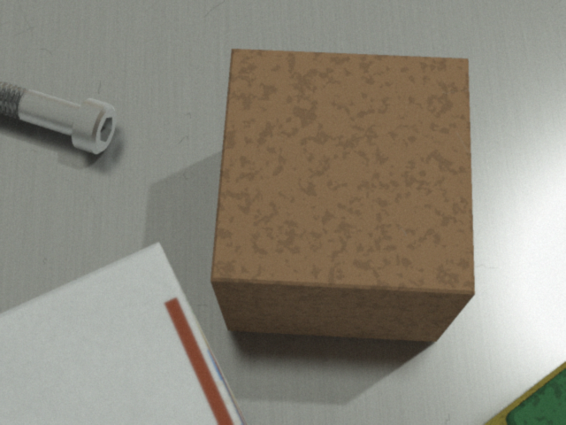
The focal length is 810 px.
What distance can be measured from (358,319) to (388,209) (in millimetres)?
42

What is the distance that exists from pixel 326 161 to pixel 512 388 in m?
0.103

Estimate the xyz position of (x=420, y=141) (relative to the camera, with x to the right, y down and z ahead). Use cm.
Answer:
(3.9, -2.0, 22.6)

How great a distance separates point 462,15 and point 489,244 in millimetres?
94

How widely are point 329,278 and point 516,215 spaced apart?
102 millimetres

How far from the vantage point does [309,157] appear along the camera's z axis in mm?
225

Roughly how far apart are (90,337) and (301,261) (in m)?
0.117

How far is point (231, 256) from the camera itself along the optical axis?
21.5 cm

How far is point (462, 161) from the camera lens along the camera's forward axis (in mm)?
224

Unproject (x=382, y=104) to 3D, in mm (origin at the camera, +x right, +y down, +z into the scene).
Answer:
(28, -31, 231)

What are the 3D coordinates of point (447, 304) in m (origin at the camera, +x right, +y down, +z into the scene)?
(0.045, 0.025, 0.222)

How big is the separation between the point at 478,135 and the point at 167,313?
216 millimetres

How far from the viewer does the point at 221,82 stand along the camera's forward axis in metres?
0.305

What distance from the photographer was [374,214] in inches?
8.62

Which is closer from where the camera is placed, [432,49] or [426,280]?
[426,280]

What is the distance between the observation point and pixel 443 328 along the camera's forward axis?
0.818 ft

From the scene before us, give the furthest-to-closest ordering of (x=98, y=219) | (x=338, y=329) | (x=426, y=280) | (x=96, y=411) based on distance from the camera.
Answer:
(x=98, y=219), (x=338, y=329), (x=426, y=280), (x=96, y=411)

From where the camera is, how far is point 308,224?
218 millimetres

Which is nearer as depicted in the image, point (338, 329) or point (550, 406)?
point (550, 406)

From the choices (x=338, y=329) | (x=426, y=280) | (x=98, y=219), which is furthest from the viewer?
(x=98, y=219)

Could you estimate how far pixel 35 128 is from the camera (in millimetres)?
299

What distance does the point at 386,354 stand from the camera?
0.268 meters

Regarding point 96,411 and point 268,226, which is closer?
point 96,411
